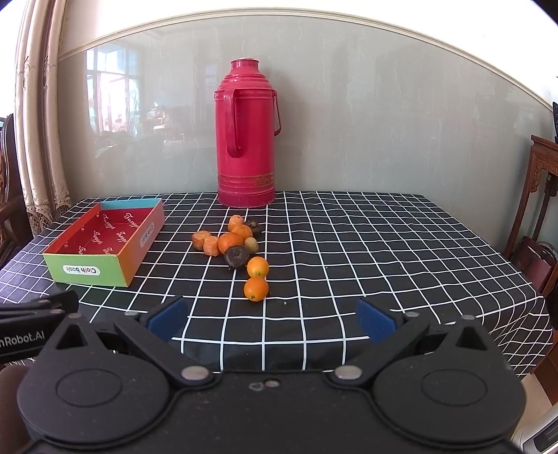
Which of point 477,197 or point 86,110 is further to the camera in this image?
point 477,197

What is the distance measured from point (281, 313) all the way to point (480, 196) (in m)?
0.951

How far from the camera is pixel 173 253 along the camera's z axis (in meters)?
0.429

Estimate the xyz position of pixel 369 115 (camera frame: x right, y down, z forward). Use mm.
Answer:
(279, -349, 653)

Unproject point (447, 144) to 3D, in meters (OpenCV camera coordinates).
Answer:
(0.583, -0.306, 0.682)

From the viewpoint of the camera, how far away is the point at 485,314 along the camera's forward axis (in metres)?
0.270

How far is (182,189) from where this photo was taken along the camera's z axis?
2.422ft

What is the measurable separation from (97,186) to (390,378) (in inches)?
36.55

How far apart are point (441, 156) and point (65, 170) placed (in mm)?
1294

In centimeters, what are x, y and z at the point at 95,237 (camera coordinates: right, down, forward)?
(-37.8, 0.2, 46.3)

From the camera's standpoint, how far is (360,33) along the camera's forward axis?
21.22 inches

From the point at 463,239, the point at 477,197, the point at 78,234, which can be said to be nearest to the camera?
the point at 78,234

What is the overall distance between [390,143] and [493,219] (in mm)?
634

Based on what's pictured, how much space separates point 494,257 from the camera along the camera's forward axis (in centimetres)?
39.7

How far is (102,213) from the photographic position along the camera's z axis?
505 mm

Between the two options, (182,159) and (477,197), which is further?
(477,197)

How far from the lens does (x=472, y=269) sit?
368mm

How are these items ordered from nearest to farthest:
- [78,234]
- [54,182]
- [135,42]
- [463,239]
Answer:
[78,234] < [463,239] < [135,42] < [54,182]

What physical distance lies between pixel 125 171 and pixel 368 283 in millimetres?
747

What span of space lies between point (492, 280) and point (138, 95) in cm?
96.9

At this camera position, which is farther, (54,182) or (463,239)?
(54,182)

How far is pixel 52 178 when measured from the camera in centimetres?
59.6

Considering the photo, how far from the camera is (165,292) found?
0.337 m
